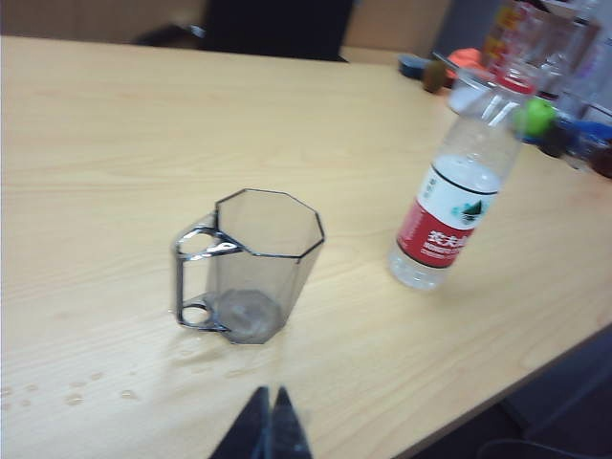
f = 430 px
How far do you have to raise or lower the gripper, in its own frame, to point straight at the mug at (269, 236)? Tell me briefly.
You'd move 97mm down.
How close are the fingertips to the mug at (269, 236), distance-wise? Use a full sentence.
From the fingertips, the distance to the mug at (269, 236) comes to 263mm.
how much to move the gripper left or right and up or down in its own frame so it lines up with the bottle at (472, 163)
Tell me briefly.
It's 145mm to the right and 54mm down.
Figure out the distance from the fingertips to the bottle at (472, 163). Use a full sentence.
From the fingertips, the distance to the bottle at (472, 163) comes to 337mm.
